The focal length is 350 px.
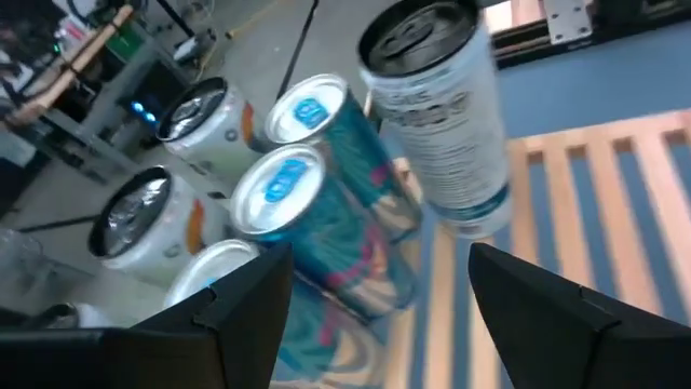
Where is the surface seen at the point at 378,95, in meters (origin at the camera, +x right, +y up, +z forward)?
(0.013, 0.045, 0.155)

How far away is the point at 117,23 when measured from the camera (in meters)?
2.762

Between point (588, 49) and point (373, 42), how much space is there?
1.620ft

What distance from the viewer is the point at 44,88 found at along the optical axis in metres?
2.465

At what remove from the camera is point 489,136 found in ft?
0.576

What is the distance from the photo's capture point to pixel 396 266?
0.731 feet

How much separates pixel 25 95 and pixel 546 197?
349.1cm

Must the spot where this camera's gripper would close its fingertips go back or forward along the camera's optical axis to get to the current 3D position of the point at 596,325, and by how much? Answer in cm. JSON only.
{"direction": "back", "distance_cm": 5.1}

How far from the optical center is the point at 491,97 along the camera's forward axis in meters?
0.162

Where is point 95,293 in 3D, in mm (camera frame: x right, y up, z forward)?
(-1637, -615, 2234)

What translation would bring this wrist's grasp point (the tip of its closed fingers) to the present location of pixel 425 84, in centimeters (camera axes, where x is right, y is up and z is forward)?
(2.1, 6.4, 3.0)

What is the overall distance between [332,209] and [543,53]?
52.7 cm

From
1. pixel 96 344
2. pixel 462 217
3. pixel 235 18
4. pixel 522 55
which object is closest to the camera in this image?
pixel 96 344

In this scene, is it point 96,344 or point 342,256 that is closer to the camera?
point 96,344

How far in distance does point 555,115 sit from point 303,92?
15.84 inches

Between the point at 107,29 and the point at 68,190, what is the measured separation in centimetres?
162.8

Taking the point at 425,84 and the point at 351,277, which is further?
the point at 351,277

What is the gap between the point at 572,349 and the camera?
0.209 ft

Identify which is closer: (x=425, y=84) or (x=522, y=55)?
(x=425, y=84)

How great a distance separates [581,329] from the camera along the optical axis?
2.42 inches

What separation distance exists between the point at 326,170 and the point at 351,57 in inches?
89.07

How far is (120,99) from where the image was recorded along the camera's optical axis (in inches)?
106.70

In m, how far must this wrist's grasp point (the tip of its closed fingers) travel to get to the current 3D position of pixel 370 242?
0.082

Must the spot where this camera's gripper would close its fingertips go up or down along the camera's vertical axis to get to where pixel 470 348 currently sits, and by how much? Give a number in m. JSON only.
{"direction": "down", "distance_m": 0.074}

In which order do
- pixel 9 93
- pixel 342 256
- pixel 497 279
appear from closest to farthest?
pixel 497 279 < pixel 342 256 < pixel 9 93

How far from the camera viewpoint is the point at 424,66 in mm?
134

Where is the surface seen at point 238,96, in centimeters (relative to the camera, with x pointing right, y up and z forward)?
(-6.8, 6.2, 21.4)
